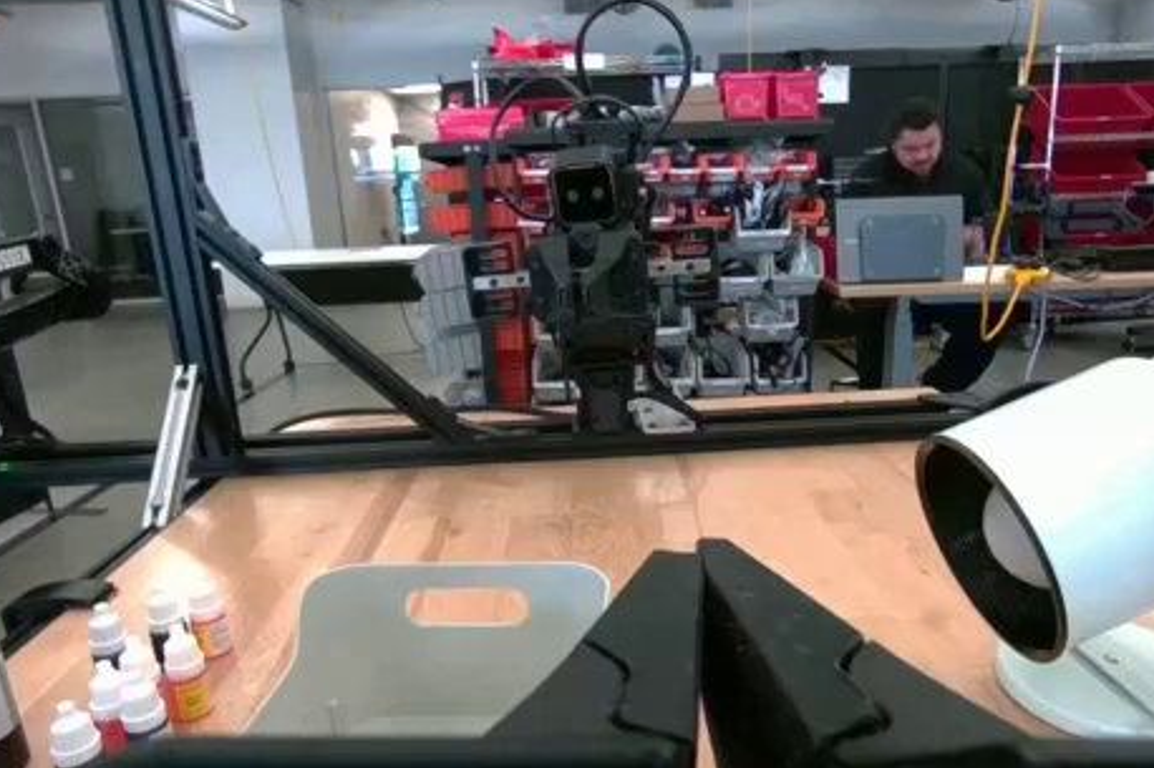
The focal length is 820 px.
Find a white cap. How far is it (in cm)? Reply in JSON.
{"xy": [76, 741], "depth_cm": 34.3}
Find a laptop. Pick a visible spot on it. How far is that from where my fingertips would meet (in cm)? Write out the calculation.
Where the fingertips would meet: pixel (696, 573), depth ≈ 10.9 cm
Laptop: pixel (900, 235), depth ≈ 220.2 cm
Forward = object depth - fingertip depth = 220.2 - 10.9 = 209.3 cm
Right of the fingertips ≈ 75.2 cm
Down from the fingertips ≈ -55.1 cm
Total distance = √(forward² + right² + down²) = √(209.3² + 75.2² + (-55.1)²) = 229.1 cm
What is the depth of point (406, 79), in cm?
445.0
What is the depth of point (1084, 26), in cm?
430.4
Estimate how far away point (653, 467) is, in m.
0.727
